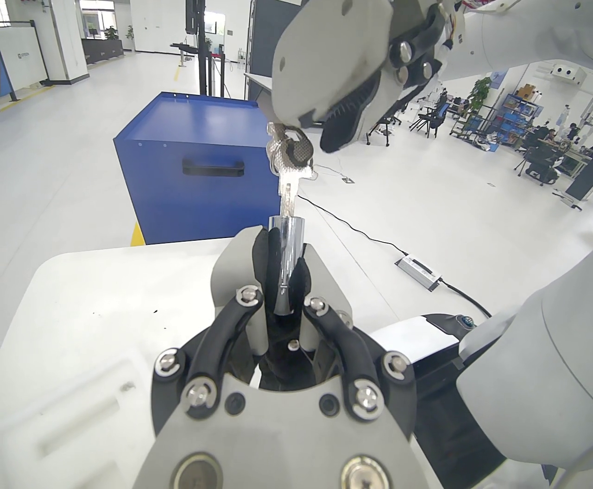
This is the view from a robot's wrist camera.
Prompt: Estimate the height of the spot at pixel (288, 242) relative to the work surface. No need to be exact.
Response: ~31 cm

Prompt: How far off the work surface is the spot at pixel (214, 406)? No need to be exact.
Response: ~31 cm

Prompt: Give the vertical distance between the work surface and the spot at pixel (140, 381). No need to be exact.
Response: ~3 cm

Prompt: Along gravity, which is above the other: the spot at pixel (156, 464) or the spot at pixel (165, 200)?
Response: The spot at pixel (156, 464)

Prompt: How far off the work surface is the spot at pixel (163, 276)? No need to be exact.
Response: ~0 cm

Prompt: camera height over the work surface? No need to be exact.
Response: ~38 cm

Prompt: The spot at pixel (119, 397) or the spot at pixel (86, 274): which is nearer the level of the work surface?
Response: The spot at pixel (86, 274)

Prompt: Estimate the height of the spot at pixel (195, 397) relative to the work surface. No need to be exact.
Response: ~31 cm

